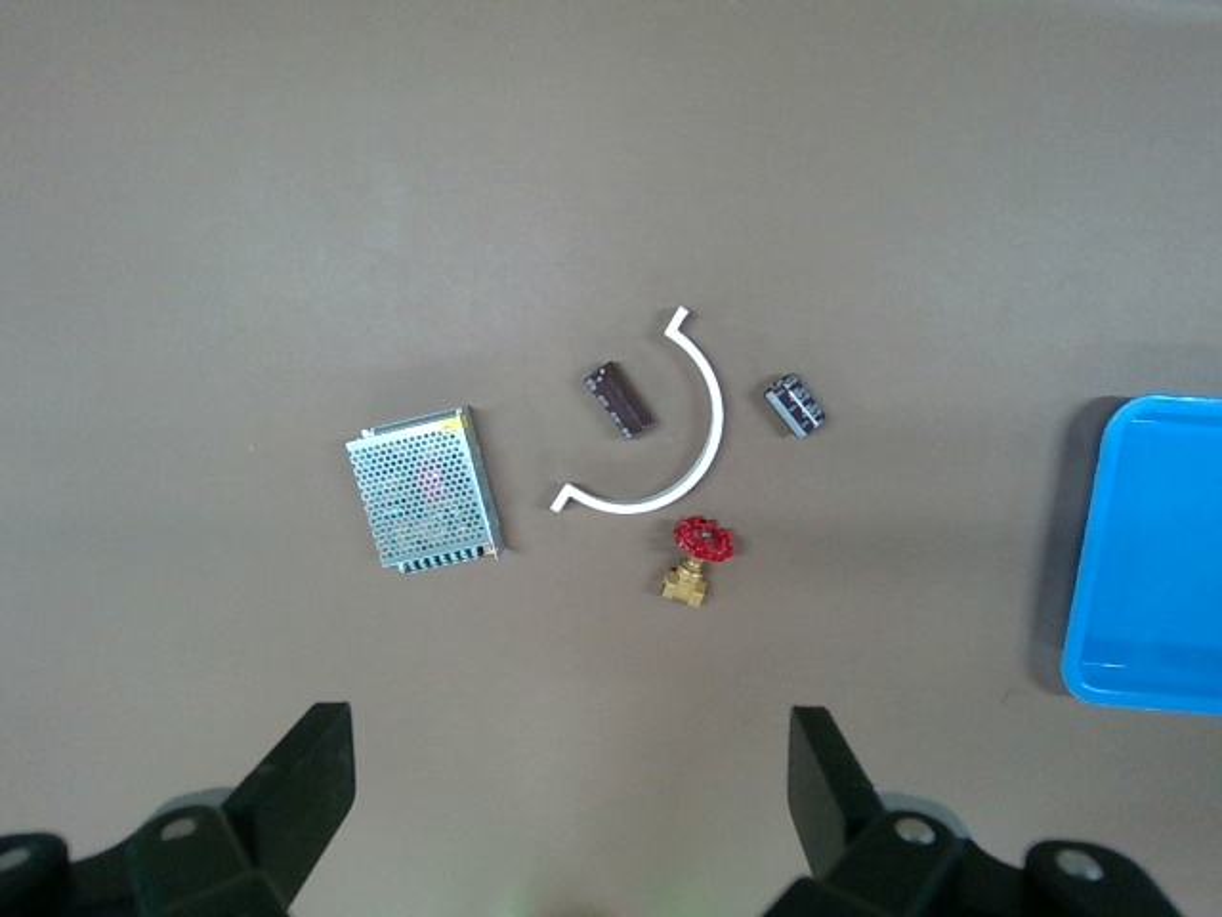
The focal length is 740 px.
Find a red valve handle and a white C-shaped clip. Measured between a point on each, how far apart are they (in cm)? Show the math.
Red valve handle: at (711, 543), depth ≈ 60.9 cm
White C-shaped clip: at (625, 507), depth ≈ 61.8 cm
Offset across the image ≈ 7.6 cm
Depth offset = 61.8 - 60.9 = 0.9 cm
Distance = √(offset across the image² + depth offset²) = √(7.6² + 0.9²) = 7.7 cm
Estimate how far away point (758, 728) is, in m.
0.670
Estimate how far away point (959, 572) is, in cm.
63.7
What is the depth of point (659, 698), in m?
0.669
